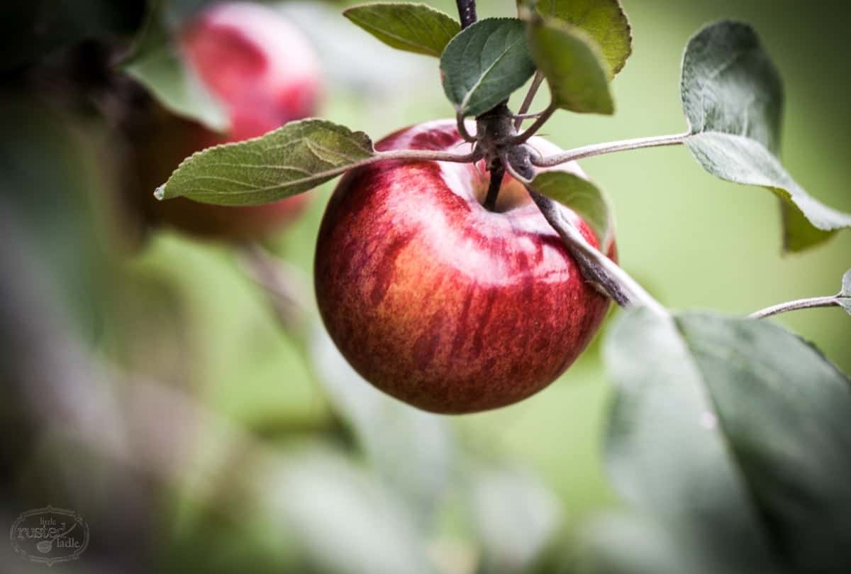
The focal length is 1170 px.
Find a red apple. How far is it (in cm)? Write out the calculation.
Location: (450, 279)
Edges: (337, 187), (560, 374)
Size in pixels = sqrt((560 - 337)^2 + (374 - 187)^2) = 291 px
Actual size: about 7.3 cm
Depth = focal length * actual size / size in pixels = 1170 * 7.3 / 291 = 29.4 cm
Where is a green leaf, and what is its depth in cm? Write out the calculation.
Location: (269, 165)
Edges: (156, 192), (370, 141)
Size in pixels = sqrt((370 - 156)^2 + (192 - 141)^2) = 220 px
Actual size: about 5.3 cm
Depth = focal length * actual size / size in pixels = 1170 * 5.3 / 220 = 28.2 cm
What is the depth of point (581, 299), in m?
0.299
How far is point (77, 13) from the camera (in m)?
0.391
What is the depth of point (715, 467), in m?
0.253
